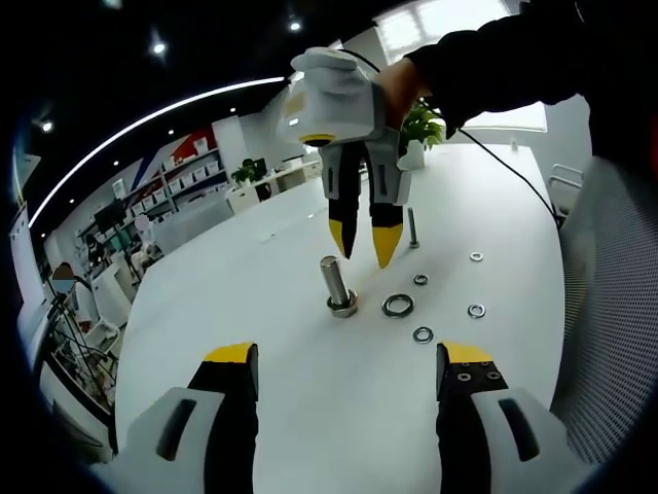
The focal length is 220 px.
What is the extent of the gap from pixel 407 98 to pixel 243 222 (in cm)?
76.9

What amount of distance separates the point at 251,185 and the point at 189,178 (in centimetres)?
266.6

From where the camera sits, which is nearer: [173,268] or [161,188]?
[173,268]

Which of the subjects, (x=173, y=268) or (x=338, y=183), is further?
(x=173, y=268)

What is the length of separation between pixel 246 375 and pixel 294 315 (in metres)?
0.181

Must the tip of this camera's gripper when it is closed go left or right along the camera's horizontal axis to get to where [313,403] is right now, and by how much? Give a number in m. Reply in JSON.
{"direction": "left", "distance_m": 0.027}

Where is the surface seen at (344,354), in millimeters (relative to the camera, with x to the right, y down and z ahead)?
(3, 97, 187)

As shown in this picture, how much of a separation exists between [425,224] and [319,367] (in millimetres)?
304

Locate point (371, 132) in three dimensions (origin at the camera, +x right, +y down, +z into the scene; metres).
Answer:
(0.023, -0.092, 0.150)

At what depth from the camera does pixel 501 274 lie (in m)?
0.212

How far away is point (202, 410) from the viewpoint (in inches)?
1.83

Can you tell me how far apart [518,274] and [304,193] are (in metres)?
0.867

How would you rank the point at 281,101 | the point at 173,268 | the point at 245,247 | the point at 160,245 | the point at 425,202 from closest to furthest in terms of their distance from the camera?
1. the point at 425,202
2. the point at 245,247
3. the point at 173,268
4. the point at 160,245
5. the point at 281,101

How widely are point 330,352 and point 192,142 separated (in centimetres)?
567.8

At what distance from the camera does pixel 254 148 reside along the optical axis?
4.949 metres

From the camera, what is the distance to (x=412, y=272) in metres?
0.270

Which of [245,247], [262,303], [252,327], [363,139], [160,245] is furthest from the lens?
[160,245]

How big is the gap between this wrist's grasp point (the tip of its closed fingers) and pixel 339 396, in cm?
6.9

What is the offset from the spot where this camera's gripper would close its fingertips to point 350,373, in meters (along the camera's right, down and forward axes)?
(0.004, 0.047, 0.052)

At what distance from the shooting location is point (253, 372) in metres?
0.088

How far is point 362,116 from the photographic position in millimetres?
132

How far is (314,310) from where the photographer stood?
255 mm

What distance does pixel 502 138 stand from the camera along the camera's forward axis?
1557 millimetres

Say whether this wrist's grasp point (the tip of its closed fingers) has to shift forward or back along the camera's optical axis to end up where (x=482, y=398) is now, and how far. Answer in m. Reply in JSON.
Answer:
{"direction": "back", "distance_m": 0.063}

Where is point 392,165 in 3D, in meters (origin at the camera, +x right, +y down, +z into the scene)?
(0.043, -0.072, 0.170)

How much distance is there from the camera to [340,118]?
12.5 centimetres

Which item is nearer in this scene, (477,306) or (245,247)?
(477,306)
